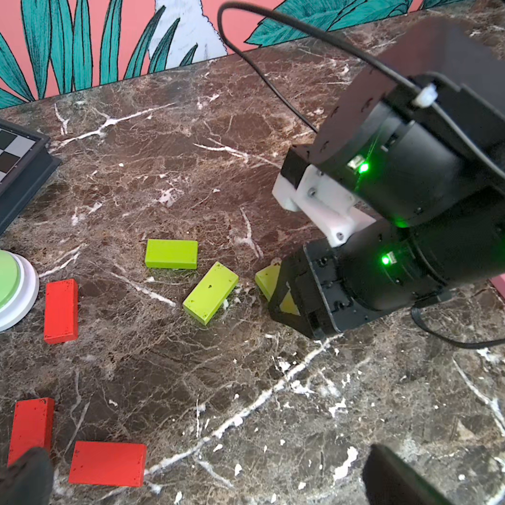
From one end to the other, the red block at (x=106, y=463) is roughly 61 mm.
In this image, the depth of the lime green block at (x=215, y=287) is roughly 340 mm.
